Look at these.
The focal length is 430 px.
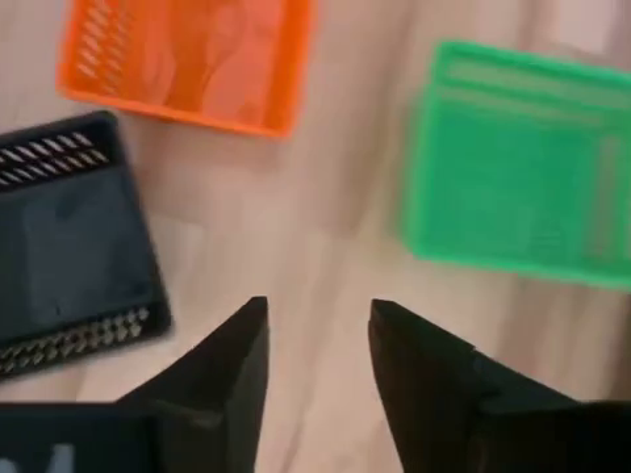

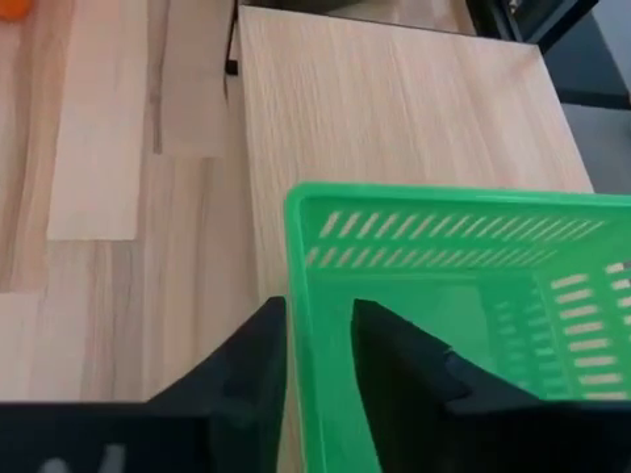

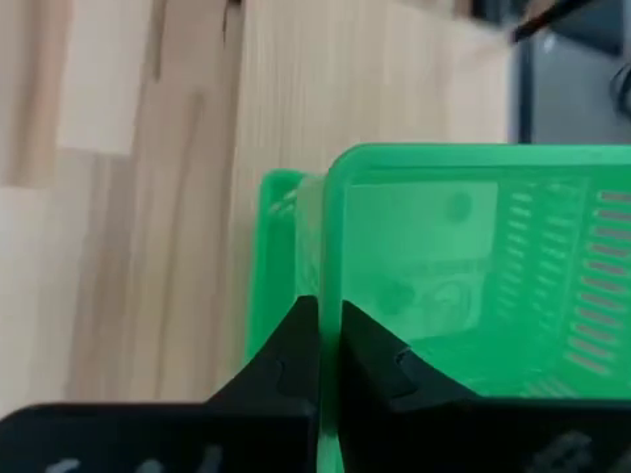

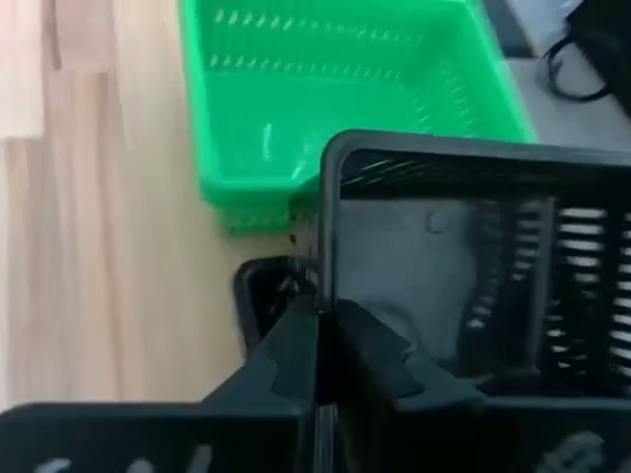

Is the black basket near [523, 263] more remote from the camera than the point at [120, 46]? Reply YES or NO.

NO

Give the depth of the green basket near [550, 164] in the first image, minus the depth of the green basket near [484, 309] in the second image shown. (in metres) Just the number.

0.087

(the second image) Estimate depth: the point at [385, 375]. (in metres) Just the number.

0.082

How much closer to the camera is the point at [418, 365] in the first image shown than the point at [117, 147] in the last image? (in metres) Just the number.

0.180

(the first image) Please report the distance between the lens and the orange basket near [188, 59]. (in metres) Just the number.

0.249

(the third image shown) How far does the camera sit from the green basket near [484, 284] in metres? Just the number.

0.207

